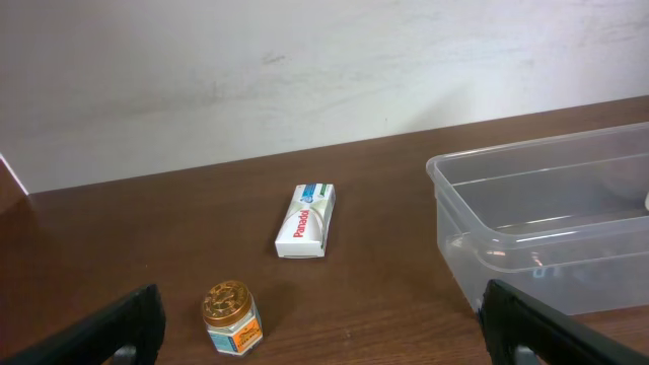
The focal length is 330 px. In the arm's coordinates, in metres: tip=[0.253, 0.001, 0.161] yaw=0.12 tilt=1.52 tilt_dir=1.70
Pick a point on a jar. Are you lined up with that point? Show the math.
Jar: at (230, 314)
Where the gripper would land if lowered straight down: below the image
Error right in the image ≈ -0.088 m
Error up in the image ≈ 0.101 m
Image right, in the arm's axes = (cos(yaw), sin(yaw)) = (cos(0.12), sin(0.12)) = (0.993, 0.120)
Image up, in the arm's axes = (-sin(yaw), cos(yaw)) = (-0.120, 0.993)
Move = error right × image right + error up × image up = -0.088 × (0.993, 0.120) + 0.101 × (-0.120, 0.993) = (-0.100, 0.090) m
New position = tip + move = (0.253, 0.001) + (-0.100, 0.090) = (0.153, 0.091) m
Distance to move = √((-0.100)² + 0.090²) = 0.135 m
Lined up (within 0.02 m)? 0.135 ≥ 0.02, so no
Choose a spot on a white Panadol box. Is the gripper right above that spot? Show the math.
White Panadol box: at (300, 242)
Where the gripper would land if lowered straight down: below the image
Error right in the image ≈ -0.046 m
Error up in the image ≈ 0.208 m
Image right, in the arm's axes = (cos(yaw), sin(yaw)) = (cos(0.12), sin(0.12)) = (0.993, 0.120)
Image up, in the arm's axes = (-sin(yaw), cos(yaw)) = (-0.120, 0.993)
Move = error right × image right + error up × image up = -0.046 × (0.993, 0.120) + 0.208 × (-0.120, 0.993) = (-0.071, 0.201) m
New position = tip + move = (0.253, 0.001) + (-0.071, 0.201) = (0.182, 0.202) m
Distance to move = √((-0.071)² + 0.201²) = 0.213 m
Lined up (within 0.02 m)? 0.213 ≥ 0.02, so no
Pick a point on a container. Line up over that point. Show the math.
Container: at (544, 217)
Where the gripper would land if lowered straight down: below the image
Error right in the image ≈ 0.215 m
Error up in the image ≈ 0.223 m
Image right, in the arm's axes = (cos(yaw), sin(yaw)) = (cos(0.12), sin(0.12)) = (0.993, 0.120)
Image up, in the arm's axes = (-sin(yaw), cos(yaw)) = (-0.120, 0.993)
Move = error right × image right + error up × image up = 0.215 × (0.993, 0.120) + 0.223 × (-0.120, 0.993) = (0.187, 0.247) m
New position = tip + move = (0.253, 0.001) + (0.187, 0.247) = (0.440, 0.248) m
Distance to move = √(0.187² + 0.247²) = 0.310 m
Lined up before moving (within 0.02 m)? 0.310 ≥ 0.02, so no
